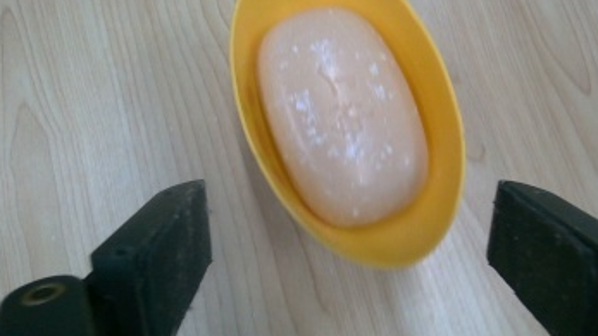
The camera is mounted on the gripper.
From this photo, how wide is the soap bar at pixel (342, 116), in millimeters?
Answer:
I'd say 54 millimeters.
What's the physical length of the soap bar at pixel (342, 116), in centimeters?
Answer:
That's around 8.6 centimeters.
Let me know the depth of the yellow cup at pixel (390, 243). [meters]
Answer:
I'd estimate 0.140 meters.
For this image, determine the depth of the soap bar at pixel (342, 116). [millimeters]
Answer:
Depth: 136 millimeters.
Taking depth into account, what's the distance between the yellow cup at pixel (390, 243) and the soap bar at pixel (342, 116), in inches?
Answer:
Estimated: 2.0 inches.
